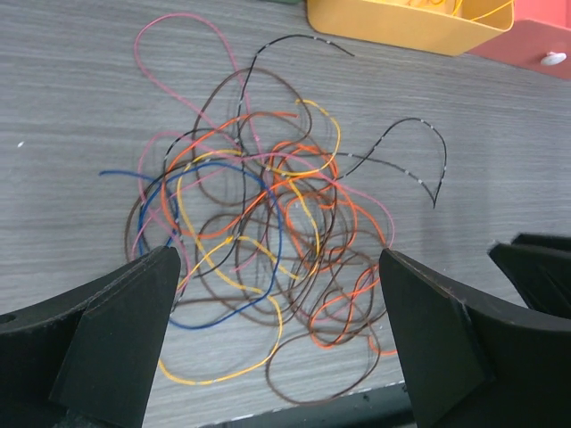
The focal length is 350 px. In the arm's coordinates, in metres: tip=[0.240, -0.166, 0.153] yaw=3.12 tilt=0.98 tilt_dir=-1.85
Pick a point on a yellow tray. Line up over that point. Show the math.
Yellow tray: pixel (379, 21)
Spot straight below the gripper: (218, 248)
Gap right in the image ≈ 0.125 m
Gap up in the image ≈ 0.190 m
Image right, in the arm's axes = (cos(yaw), sin(yaw)) = (cos(3.12), sin(3.12)) = (-1.000, 0.022)
Image up, in the arm's axes = (-sin(yaw), cos(yaw)) = (-0.022, -1.000)
Move = gap right · image right + gap up · image up = 0.125 · (-1.000, 0.022) + 0.190 · (-0.022, -1.000) = (-0.129, -0.187) m
Target = tip + move = (0.240, -0.166) + (-0.129, -0.187) = (0.111, -0.353) m
Distance to move = √((-0.129)² + (-0.187)²) = 0.227 m
Lined up before moving (within 0.02 m)? 0.227 ≥ 0.02, so no
